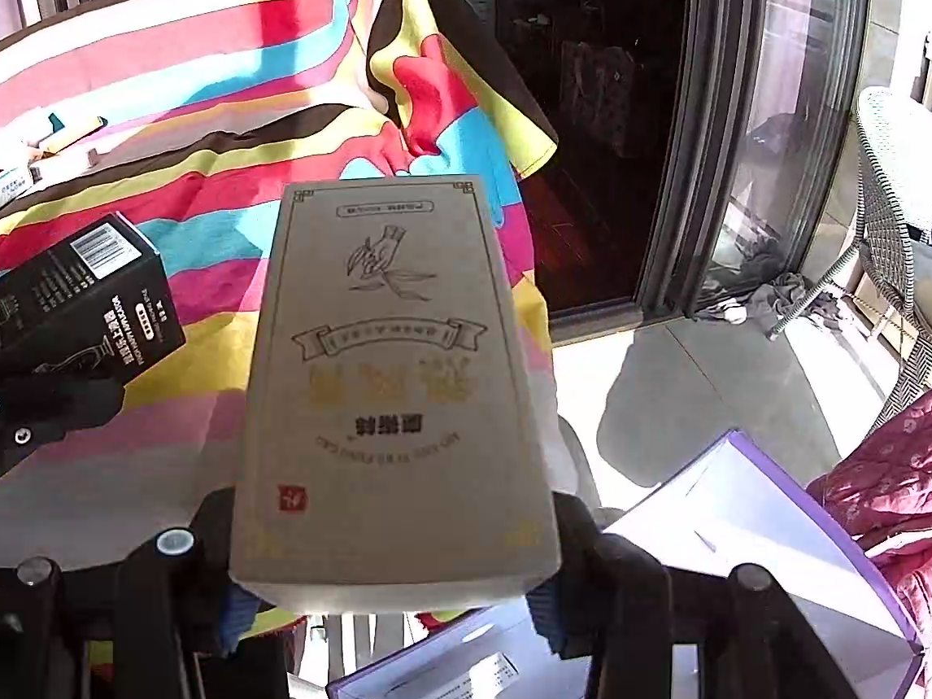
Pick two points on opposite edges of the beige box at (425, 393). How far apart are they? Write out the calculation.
Physical size: about 4.6 cm
Endpoints: (248, 399), (528, 390)
Size in pixels = sqrt((528 - 248)^2 + (399 - 390)^2) = 280 px
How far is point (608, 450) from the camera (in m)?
0.897
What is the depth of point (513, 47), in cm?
302.3
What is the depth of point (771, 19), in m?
0.771
